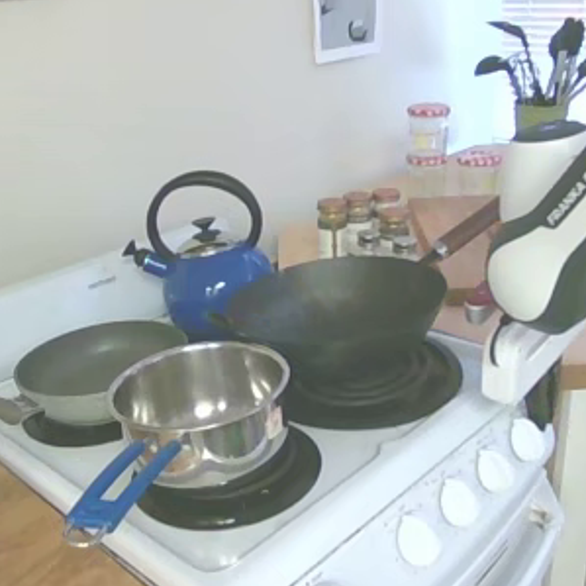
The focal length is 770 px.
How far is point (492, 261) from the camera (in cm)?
63.3
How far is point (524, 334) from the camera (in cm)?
73.0
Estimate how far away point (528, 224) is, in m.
0.59
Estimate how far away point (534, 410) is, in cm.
85.2
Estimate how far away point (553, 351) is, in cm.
78.9
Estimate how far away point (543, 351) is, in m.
0.77
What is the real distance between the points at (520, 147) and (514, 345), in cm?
18.4
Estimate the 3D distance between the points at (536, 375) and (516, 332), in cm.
6.6
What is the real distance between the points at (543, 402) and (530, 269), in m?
0.29
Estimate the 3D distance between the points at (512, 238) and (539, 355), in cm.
20.4
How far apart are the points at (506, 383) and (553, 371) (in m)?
0.11
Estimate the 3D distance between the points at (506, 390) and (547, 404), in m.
0.12
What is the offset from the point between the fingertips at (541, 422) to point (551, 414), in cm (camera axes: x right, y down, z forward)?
0.5, -1.2, -1.7
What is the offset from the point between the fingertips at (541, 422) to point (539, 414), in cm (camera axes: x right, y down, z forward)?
-0.8, -1.2, -1.8
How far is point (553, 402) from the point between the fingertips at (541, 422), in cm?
3.4
